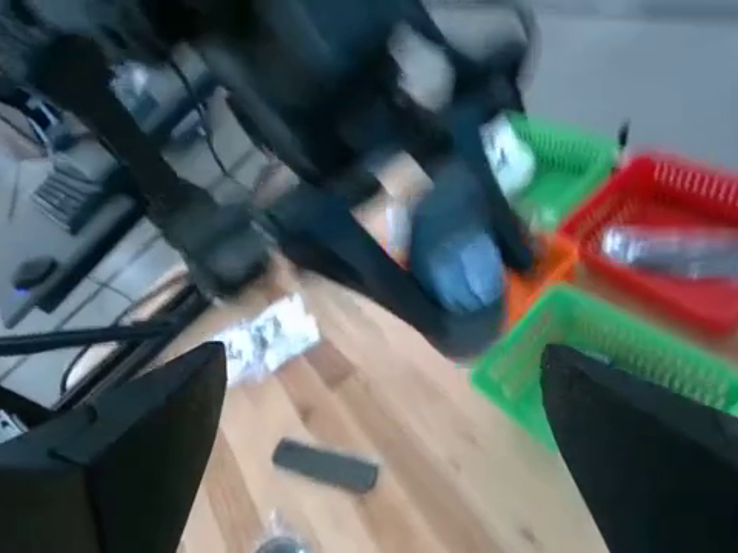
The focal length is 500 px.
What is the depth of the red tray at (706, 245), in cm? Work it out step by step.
True size ≈ 12.5 cm
Edges: (667, 311), (714, 169)
Size in the image = √((714 − 667)² + (311 − 169)²) = 150 px
Distance from the camera = focal length × true size ÷ size in the image = 500 × 12.5 ÷ 150 = 41.7 cm
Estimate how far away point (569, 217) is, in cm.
44.7
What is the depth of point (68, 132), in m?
1.304
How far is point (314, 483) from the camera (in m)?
0.484
